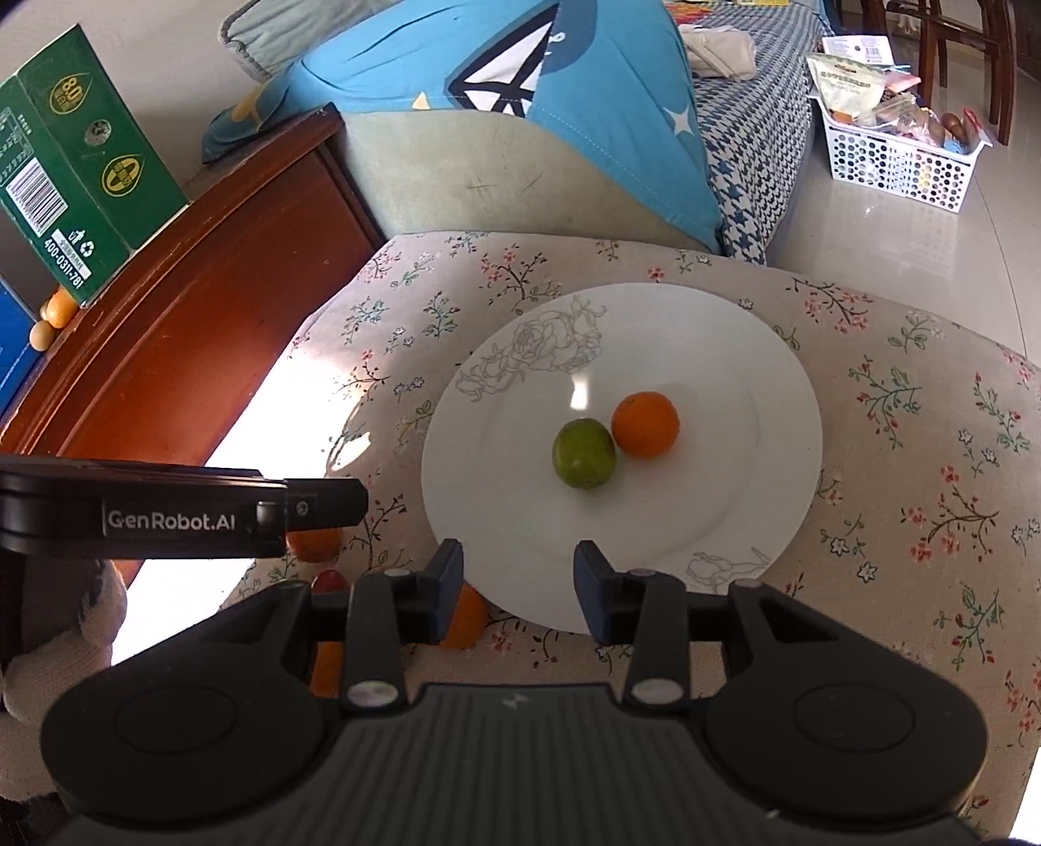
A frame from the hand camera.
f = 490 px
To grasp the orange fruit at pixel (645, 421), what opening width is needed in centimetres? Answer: 3.1
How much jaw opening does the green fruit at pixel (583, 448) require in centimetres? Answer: 2.9
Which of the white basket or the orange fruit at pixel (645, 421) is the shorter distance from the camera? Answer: orange fruit
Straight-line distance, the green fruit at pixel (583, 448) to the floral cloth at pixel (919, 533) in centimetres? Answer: 17.0
